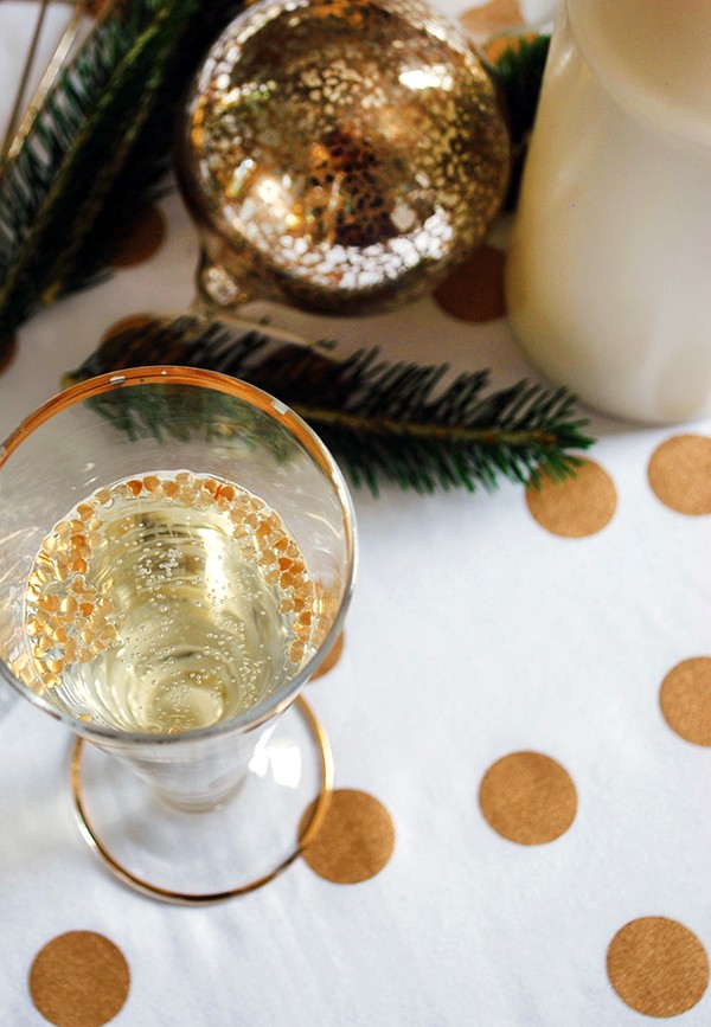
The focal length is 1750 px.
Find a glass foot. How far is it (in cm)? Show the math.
Pixel: (216, 832)
Opposite edges: (90, 843), (330, 791)
Size in the image = √((330 - 90)² + (843 - 791)²) = 246 px
Actual size ≈ 6.2 cm
Distance from the camera = focal length × actual size / size in the image = 1750 × 6.2 / 246 = 44.1 cm
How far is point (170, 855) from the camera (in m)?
0.44
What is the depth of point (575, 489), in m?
0.48
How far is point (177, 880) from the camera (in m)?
0.43
